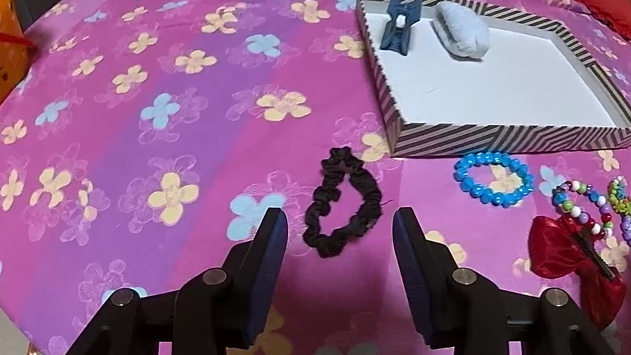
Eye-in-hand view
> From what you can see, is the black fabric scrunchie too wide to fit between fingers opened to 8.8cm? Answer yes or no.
No.
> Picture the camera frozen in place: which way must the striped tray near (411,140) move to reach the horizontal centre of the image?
Left.
